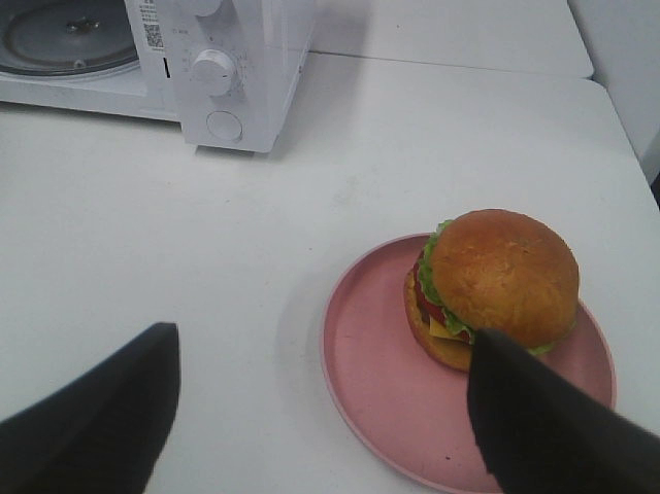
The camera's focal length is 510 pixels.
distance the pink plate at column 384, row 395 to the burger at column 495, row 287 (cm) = 11.5
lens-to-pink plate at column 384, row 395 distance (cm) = 36.2
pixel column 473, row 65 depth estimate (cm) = 69.2
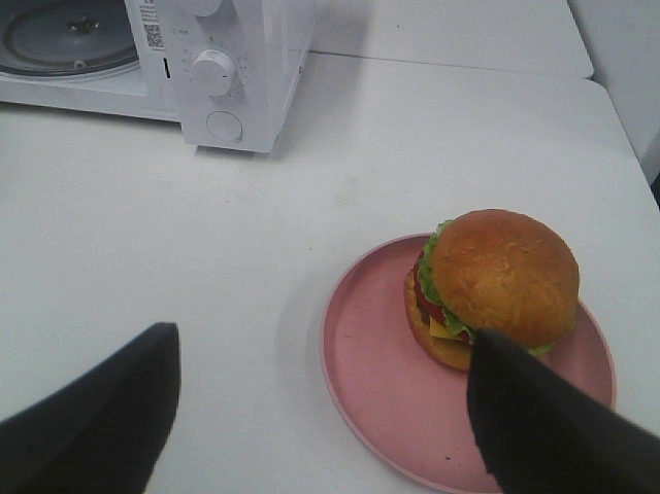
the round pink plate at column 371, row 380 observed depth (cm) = 36.9
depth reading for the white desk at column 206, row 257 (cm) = 45.2
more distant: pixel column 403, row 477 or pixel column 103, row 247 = pixel column 103, row 247
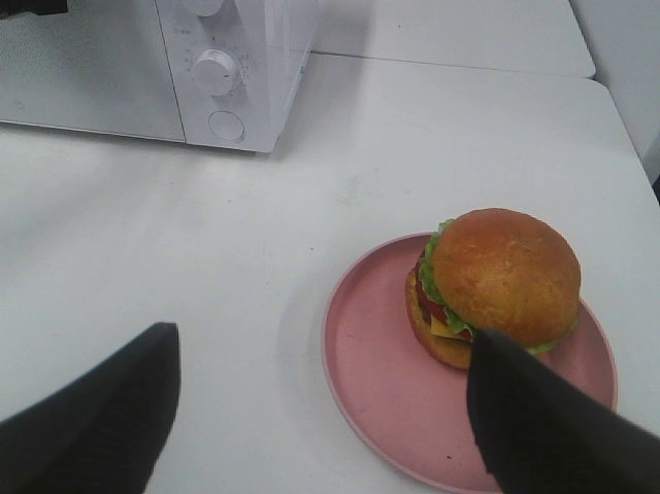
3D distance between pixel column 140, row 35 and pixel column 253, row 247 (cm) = 21.2
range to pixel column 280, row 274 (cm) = 44.2
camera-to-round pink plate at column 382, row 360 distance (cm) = 38.0
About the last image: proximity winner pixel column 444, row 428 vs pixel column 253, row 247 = pixel column 444, row 428
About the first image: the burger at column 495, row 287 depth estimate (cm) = 31.1
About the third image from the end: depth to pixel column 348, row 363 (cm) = 37.7
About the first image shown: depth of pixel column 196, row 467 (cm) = 33.3
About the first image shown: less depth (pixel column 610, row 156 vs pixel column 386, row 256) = pixel column 386, row 256
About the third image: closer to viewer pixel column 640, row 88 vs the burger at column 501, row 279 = burger at column 501, row 279
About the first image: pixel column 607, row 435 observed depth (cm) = 7.9
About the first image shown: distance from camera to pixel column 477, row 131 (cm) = 59.3
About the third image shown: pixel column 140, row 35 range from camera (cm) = 45.8
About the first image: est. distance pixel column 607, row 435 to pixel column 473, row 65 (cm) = 67.8
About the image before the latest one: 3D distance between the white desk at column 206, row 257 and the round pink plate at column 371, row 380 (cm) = 18.2
